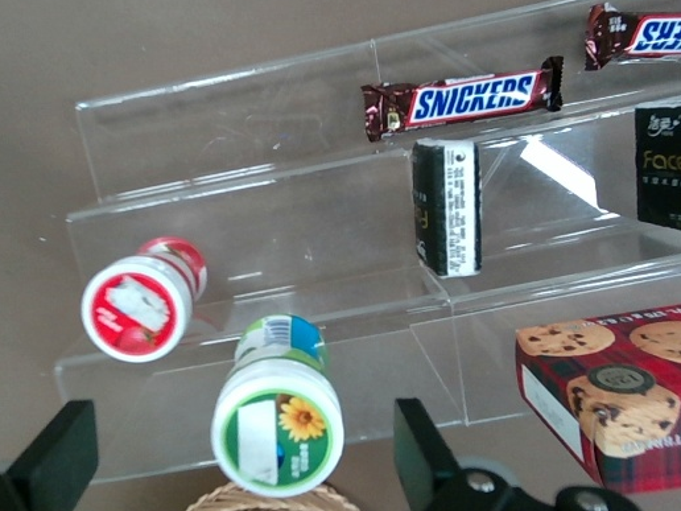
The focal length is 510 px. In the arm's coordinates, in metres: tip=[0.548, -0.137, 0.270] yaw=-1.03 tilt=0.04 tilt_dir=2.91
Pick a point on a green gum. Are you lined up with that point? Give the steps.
Green gum: at (276, 411)
Where the gripper would land: (277, 243)
Offset right in the image ≈ 0.007 m
Offset up in the image ≈ -0.027 m
Image right, in the arm's axes = (cos(yaw), sin(yaw)) = (cos(-1.03), sin(-1.03)) = (0.515, -0.857)
Image up, in the arm's axes = (-sin(yaw), cos(yaw)) = (0.857, 0.515)
Move = offset right × image right + offset up × image up = 0.007 × (0.515, -0.857) + (-0.027) × (0.857, 0.515) = (-0.020, -0.020) m
New position = tip + move = (0.548, -0.137) + (-0.020, -0.020) = (0.528, -0.157) m
Distance to move = √((-0.020)² + (-0.020)²) = 0.028 m
Lined up (within 0.02 m)? 0.028 ≥ 0.02, so no
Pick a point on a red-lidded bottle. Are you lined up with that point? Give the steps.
Red-lidded bottle: at (140, 300)
Where the gripper would land: (277, 243)
Offset right in the image ≈ -0.064 m
Offset up in the image ≈ 0.001 m
Image right, in the arm's axes = (cos(yaw), sin(yaw)) = (cos(-1.03), sin(-1.03)) = (0.515, -0.857)
Image up, in the arm's axes = (-sin(yaw), cos(yaw)) = (0.857, 0.515)
Move = offset right × image right + offset up × image up = -0.064 × (0.515, -0.857) + 0.001 × (0.857, 0.515) = (-0.032, 0.055) m
New position = tip + move = (0.548, -0.137) + (-0.032, 0.055) = (0.516, -0.082) m
Distance to move = √((-0.032)² + 0.055²) = 0.064 m
Lined up (within 0.02 m)? 0.064 ≥ 0.02, so no
